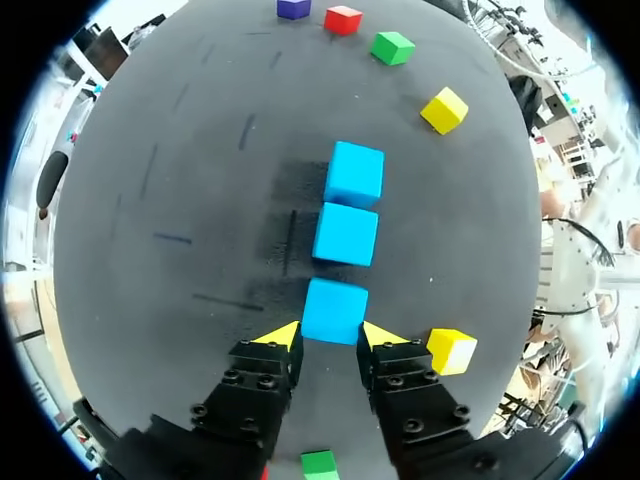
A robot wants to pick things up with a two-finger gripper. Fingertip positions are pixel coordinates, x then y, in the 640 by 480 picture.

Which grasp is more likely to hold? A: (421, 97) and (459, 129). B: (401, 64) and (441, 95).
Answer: A

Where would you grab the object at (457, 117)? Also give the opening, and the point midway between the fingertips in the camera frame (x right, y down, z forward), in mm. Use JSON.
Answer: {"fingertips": [[419, 96], [459, 133]], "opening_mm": 53, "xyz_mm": [105, -123, 152]}

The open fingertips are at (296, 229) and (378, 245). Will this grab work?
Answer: Yes

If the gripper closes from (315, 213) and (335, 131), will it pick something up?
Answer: No

